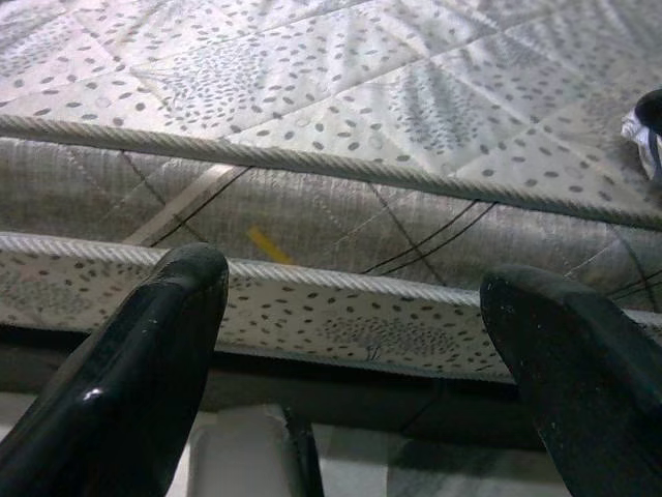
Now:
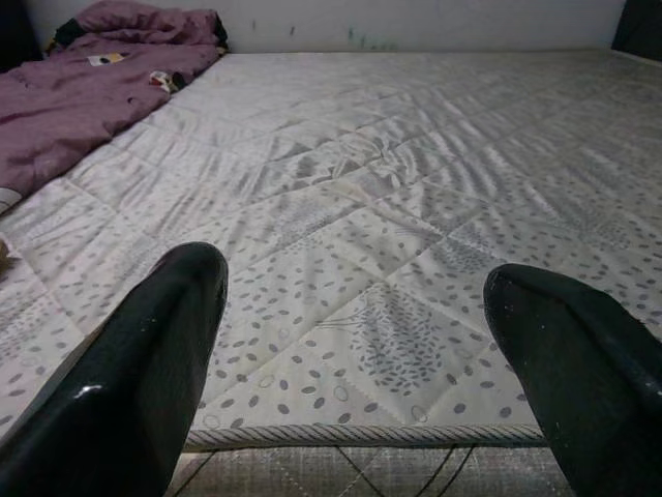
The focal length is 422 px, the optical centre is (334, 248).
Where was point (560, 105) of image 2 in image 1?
out of view
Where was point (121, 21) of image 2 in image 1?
out of view
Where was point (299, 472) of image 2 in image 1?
[328, 197]
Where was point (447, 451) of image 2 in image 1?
[470, 203]
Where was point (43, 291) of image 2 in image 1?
[65, 8]
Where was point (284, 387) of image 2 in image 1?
[320, 128]
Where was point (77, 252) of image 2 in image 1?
out of view
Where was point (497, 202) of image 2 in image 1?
[563, 10]
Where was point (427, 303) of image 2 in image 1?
[471, 86]
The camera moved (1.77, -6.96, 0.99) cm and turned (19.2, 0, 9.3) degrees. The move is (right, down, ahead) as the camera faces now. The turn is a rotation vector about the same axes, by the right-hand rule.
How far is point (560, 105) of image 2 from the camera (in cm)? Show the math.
In image 1: out of view, so can't triangulate
Estimated depth ≈ 81.3 cm
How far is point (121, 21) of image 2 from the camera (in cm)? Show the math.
In image 1: out of view, so can't triangulate
Estimated depth ≈ 118.2 cm
